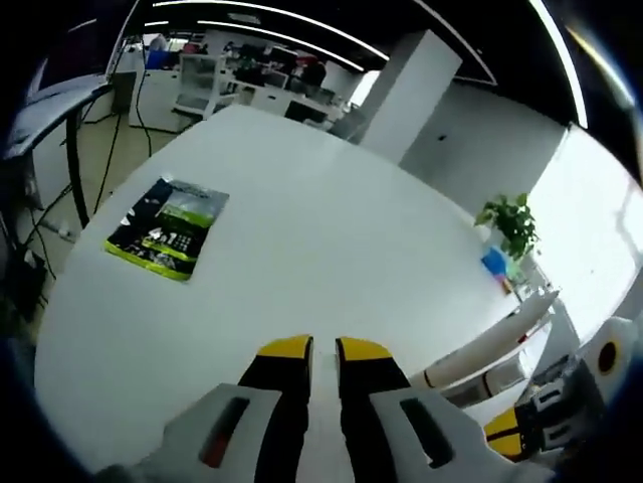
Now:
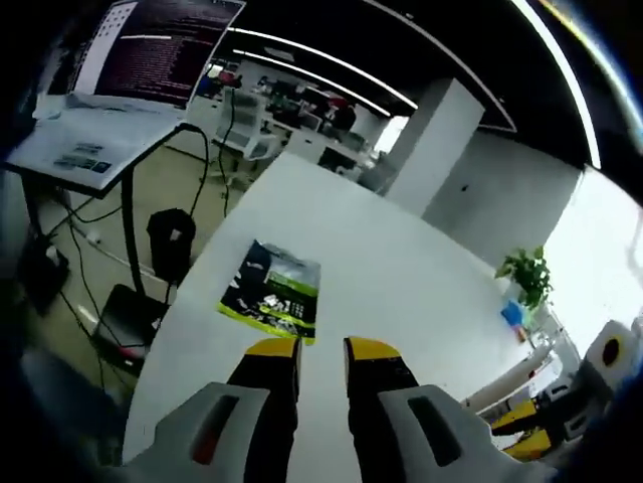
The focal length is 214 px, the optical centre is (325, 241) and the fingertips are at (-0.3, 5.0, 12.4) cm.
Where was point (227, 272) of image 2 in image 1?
[123, 211]
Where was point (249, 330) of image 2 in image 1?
[129, 267]
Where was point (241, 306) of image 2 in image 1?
[126, 242]
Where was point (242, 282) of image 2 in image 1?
[134, 219]
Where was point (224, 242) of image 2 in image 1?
[135, 183]
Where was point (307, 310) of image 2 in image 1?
[194, 242]
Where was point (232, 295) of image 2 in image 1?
[121, 233]
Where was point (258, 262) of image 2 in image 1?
[157, 197]
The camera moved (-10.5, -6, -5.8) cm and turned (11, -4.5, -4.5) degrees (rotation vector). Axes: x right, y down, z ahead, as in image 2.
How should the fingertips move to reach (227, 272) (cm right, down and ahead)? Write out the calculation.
Match in image 1: (123, 211)
Lens distortion: too large to triangulate
Estimated depth ≈ 25.7 cm
Right of the camera ≈ -12.8 cm
Down from the camera ≈ 4.0 cm
Offset = (right, down, depth) − fingertips = (-12.8, 4.0, 25.7) − (-0.3, 5.0, 12.4) = (-12.5, -1.0, 13.3) cm
Between the fingers? no
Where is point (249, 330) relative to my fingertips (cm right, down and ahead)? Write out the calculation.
Match in image 1: (129, 267)
Lens distortion: too large to triangulate
Estimated depth ≈ 20.9 cm
Right of the camera ≈ -8.3 cm
Down from the camera ≈ 9.7 cm
Offset = (right, down, depth) − fingertips = (-8.3, 9.7, 20.9) − (-0.3, 5.0, 12.4) = (-8.0, 4.7, 8.5) cm
Between the fingers? no
